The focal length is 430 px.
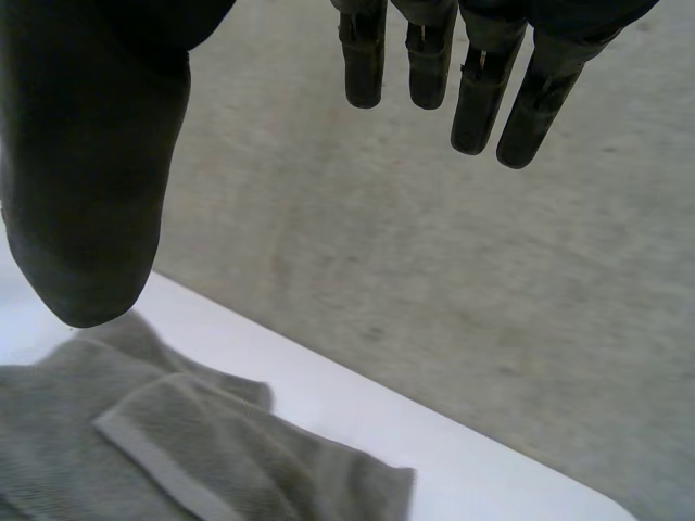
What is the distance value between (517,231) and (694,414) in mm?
341

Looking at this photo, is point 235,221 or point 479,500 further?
point 235,221

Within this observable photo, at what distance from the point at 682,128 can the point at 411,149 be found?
1.122ft

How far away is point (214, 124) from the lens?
701 mm

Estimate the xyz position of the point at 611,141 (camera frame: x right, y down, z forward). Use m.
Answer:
(0.353, -0.152, 0.557)

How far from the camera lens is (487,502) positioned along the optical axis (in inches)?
20.20

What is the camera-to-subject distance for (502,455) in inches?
24.29

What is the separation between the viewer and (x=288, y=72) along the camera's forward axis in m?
0.656

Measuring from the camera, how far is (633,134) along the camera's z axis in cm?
55.0

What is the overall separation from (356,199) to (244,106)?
23.5cm

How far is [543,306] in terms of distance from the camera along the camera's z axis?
608mm

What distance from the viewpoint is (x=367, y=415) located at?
597mm

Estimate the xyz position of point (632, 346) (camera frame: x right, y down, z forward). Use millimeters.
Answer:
(399, 124, 585)

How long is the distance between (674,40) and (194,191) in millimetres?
711

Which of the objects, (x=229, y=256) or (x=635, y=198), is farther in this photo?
(x=229, y=256)

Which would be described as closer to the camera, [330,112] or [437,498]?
[437,498]

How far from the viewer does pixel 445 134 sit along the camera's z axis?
60.9cm

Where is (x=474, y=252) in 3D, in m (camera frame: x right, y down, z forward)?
(0.189, -0.007, 0.622)

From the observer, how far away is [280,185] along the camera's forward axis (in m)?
0.685

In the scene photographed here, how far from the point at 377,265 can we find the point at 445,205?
0.136 m

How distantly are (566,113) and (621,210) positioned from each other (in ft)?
0.488
